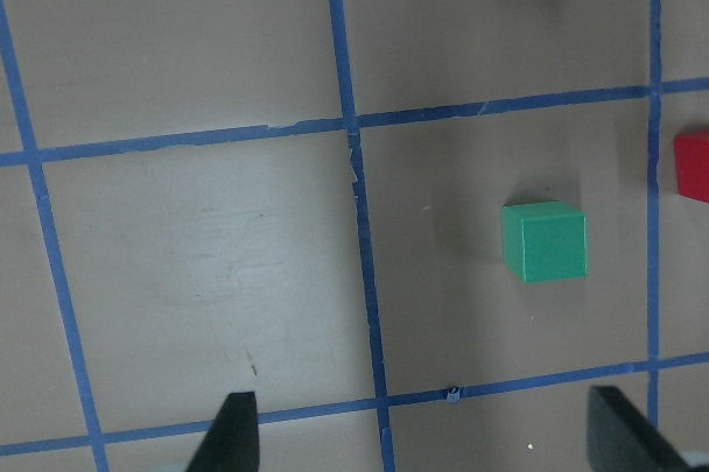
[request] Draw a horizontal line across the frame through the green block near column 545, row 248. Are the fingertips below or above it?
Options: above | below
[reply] below
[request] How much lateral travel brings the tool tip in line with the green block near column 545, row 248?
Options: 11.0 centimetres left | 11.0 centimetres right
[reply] 11.0 centimetres right
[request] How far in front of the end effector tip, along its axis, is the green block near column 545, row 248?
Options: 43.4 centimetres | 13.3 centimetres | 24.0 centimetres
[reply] 24.0 centimetres
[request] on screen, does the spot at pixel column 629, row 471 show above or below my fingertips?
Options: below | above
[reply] below
